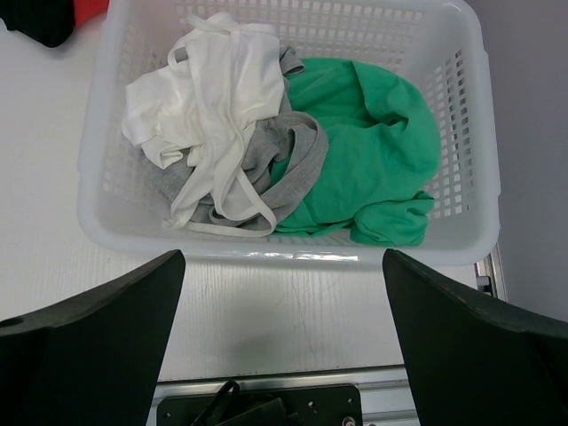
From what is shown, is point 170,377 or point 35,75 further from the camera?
point 35,75

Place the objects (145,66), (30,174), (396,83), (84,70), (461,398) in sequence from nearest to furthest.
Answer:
(461,398) < (396,83) < (145,66) < (30,174) < (84,70)

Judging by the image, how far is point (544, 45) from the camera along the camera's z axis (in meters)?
0.361

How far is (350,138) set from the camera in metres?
0.286

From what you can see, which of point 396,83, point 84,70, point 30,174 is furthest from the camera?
point 84,70

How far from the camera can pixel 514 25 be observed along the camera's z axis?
0.399 meters

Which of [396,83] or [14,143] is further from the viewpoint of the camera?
[14,143]

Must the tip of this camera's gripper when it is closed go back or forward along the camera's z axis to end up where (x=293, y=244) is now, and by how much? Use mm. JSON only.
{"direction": "forward", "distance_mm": 134}

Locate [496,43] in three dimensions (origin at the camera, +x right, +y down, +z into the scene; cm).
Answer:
(26.3, -21.6, 42.5)

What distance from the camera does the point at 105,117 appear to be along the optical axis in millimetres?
291

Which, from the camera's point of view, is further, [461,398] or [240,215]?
[240,215]

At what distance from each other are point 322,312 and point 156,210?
0.674 feet

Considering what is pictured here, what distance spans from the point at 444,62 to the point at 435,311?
13.65 inches

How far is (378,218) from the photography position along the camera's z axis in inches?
11.59

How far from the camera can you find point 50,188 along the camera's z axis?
37.5cm

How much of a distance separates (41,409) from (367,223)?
10.32 inches

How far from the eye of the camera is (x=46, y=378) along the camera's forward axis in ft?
0.217

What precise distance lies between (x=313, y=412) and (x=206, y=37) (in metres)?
0.363

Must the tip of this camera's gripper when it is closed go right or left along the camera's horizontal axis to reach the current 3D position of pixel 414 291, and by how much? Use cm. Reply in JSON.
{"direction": "right", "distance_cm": 4.4}

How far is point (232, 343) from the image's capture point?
359 millimetres

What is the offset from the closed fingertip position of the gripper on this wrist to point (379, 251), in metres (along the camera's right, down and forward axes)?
(0.079, 0.011, 0.136)

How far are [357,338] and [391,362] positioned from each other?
4.5 cm

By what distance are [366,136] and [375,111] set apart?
0.087 ft

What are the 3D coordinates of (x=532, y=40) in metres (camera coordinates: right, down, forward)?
(0.271, -0.194, 0.376)

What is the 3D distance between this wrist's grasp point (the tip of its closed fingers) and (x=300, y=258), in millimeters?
132

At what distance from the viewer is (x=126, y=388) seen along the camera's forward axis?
0.099 m

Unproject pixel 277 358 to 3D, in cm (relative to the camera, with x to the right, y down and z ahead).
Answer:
(-0.8, 14.6, 35.9)
